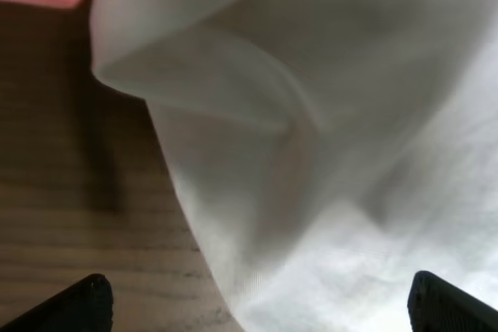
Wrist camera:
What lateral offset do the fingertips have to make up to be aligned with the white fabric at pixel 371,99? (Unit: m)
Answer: 0.038 metres to the right, more or less.
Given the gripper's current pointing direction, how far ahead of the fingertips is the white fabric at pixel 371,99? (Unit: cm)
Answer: Close to 3.8 centimetres.
